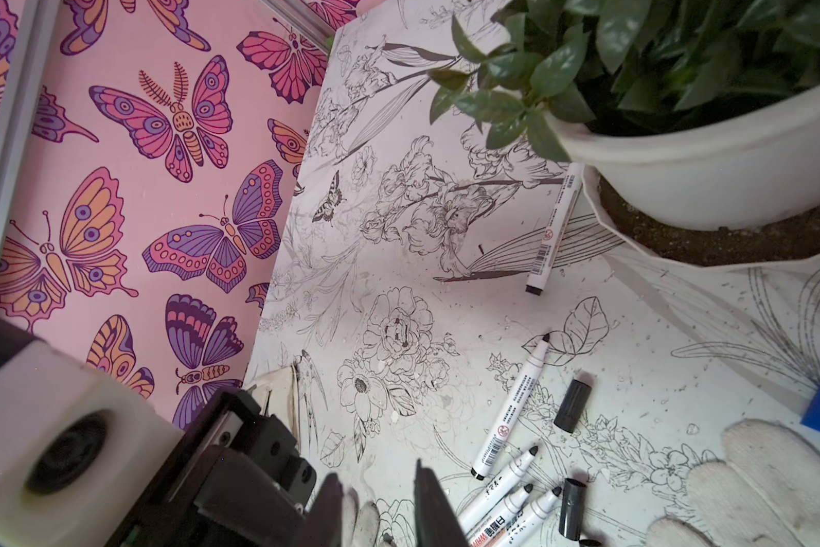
The gap from the gripper tips to the pen at (x=530, y=371) is around 0.22 m.
The alignment correction needed for the potted plant at (x=712, y=96) in the tool frame is 0.11 m right and 0.09 m up.
Along the tool axis, the potted plant at (x=712, y=96) sits beyond the tool tip by 0.06 m.
